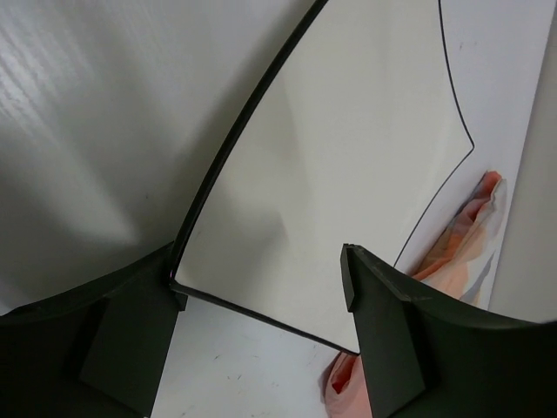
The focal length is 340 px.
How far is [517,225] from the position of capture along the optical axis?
68.5 centimetres

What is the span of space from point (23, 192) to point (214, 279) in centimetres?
9.0

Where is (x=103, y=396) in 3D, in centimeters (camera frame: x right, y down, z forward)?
(-4.3, 4.5, 8.3)

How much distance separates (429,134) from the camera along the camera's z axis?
292 mm

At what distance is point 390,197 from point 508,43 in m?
0.240

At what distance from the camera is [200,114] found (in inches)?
5.35

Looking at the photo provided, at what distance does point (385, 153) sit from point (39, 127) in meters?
0.210

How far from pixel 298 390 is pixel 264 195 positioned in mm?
184

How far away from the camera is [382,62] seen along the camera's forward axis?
209 millimetres

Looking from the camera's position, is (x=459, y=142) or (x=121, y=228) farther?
(x=459, y=142)

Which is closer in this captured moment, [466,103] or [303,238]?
[303,238]

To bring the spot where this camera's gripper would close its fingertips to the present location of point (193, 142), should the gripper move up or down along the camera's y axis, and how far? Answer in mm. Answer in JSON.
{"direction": "up", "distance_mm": 45}

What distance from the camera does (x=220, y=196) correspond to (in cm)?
15.5

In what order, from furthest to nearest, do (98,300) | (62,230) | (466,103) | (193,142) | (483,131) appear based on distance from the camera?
(483,131) > (466,103) > (193,142) > (62,230) > (98,300)

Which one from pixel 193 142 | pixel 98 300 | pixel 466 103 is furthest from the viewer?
pixel 466 103

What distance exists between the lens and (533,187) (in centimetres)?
61.3

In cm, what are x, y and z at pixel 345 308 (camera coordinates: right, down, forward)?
(5.6, 8.1, 28.5)

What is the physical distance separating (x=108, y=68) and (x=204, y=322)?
0.123m

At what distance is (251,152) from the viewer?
160 millimetres

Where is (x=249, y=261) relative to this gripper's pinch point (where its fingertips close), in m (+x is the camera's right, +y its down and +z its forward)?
(-0.010, 0.010, 0.034)

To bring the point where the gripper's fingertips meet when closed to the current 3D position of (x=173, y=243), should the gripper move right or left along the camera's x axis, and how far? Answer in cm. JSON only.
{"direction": "left", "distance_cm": 3.8}

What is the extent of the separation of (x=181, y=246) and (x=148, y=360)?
0.048 m

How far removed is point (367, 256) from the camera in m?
0.126

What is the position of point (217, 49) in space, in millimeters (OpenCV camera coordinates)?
(-24, -63, 132)

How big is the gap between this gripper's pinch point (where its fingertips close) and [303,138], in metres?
0.067

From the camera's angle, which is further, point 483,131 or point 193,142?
point 483,131

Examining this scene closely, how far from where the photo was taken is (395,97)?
0.234 meters
